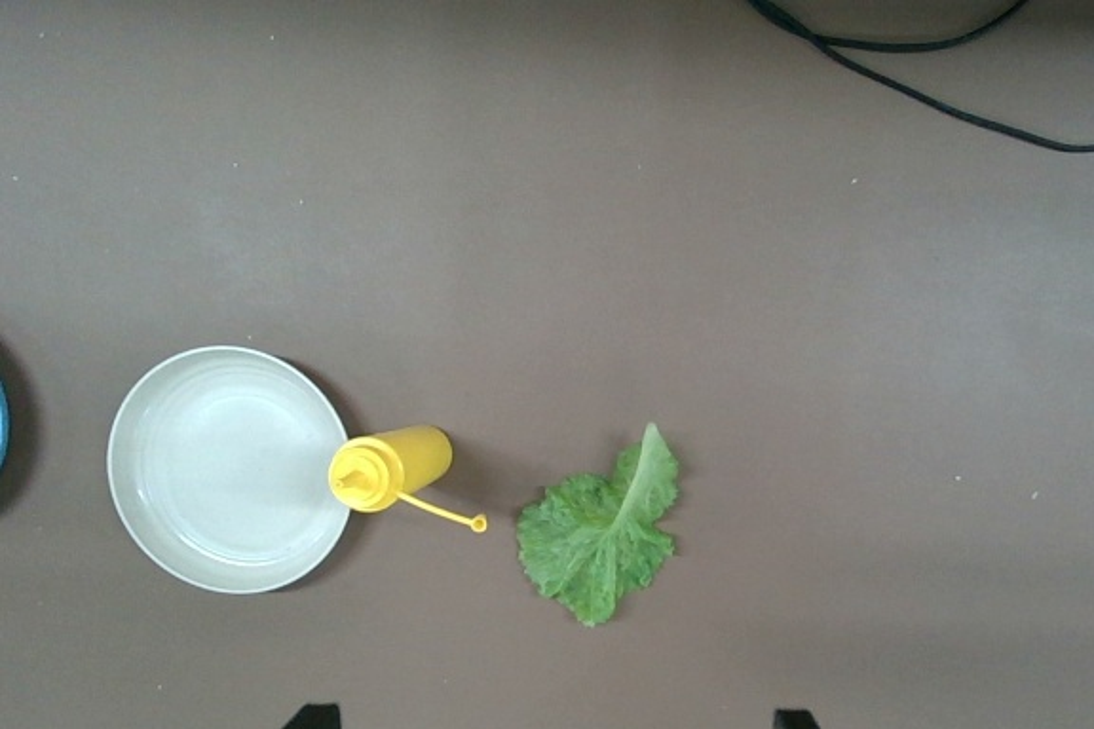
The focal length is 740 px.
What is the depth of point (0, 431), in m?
0.58
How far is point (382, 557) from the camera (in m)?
0.61
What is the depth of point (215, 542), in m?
0.60
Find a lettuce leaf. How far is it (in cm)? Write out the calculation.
Position in the image: (606, 530)
Edges: (533, 583), (679, 487)
Span in pixels = √((679 − 533)² + (583 − 487)²) = 175 px
True span ≈ 14.3 cm
Depth = focal length × true span ÷ span in pixels = 740 × 14.3 ÷ 175 = 60.5 cm
